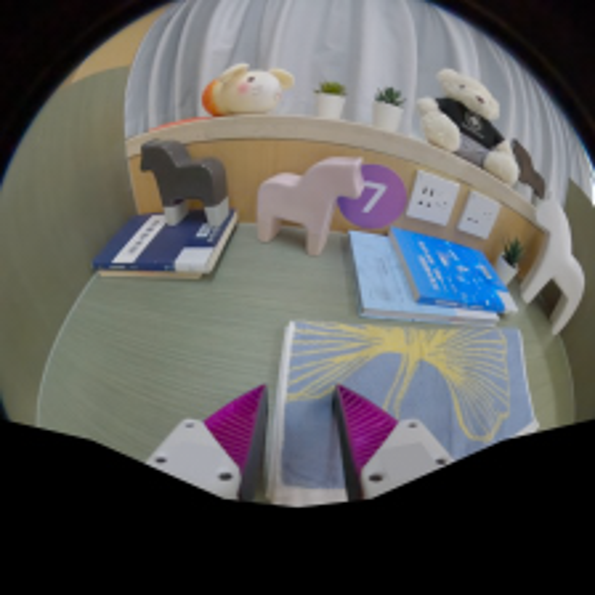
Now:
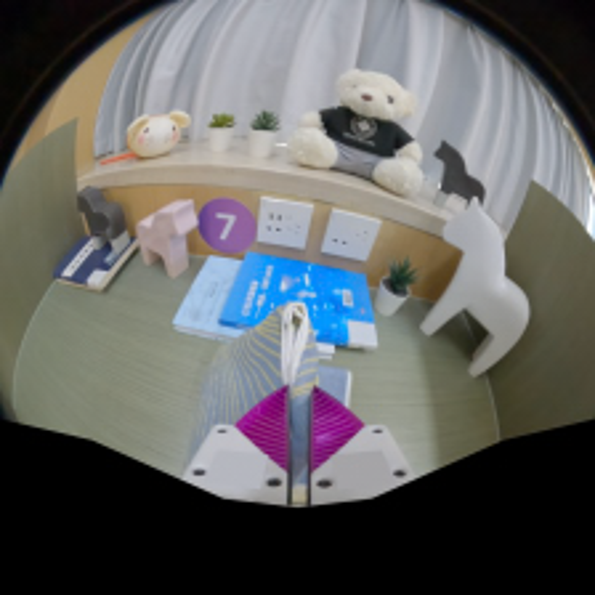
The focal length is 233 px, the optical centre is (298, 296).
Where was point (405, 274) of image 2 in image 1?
[516, 250]
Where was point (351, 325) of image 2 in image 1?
[501, 295]
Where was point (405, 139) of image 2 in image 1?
[499, 136]
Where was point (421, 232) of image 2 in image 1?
[519, 215]
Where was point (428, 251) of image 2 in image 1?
[521, 231]
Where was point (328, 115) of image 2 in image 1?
[443, 105]
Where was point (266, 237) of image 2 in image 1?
[416, 212]
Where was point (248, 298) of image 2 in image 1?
[428, 273]
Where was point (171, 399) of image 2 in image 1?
[402, 406]
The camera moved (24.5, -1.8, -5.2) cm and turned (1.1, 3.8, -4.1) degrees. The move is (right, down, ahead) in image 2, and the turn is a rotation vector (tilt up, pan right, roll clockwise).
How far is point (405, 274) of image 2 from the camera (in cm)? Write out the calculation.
Match in image 1: (516, 250)
Lens distortion: too large to triangulate
Depth by eye ~ 38.4 cm
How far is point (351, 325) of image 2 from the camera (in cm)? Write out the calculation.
Match in image 1: (501, 295)
Lens distortion: too large to triangulate
Depth by eye ~ 35.8 cm
